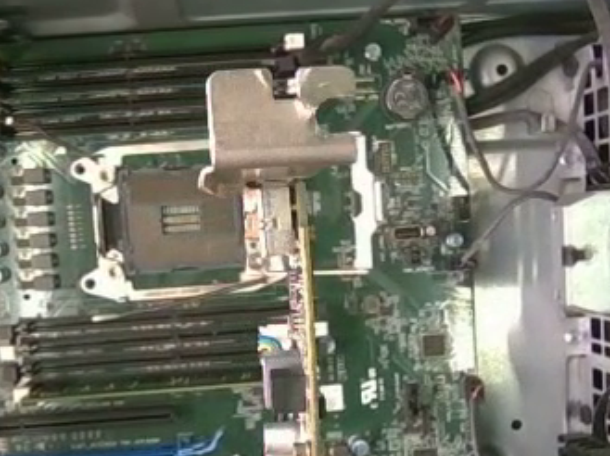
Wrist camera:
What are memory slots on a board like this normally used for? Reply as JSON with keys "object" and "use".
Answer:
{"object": "memory slots", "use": "holding RAM modules"}
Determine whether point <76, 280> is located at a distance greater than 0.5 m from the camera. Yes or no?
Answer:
no
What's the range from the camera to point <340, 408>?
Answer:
0.37 m
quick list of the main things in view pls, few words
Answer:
motherboard, CPU socket, memory slots, metal bracket, cables, coin cell
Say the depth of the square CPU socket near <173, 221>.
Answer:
0.35 m
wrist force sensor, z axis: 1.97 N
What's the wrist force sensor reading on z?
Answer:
The wrist force sensor reads 1.97 N on z.
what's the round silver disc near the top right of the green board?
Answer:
coin cell battery
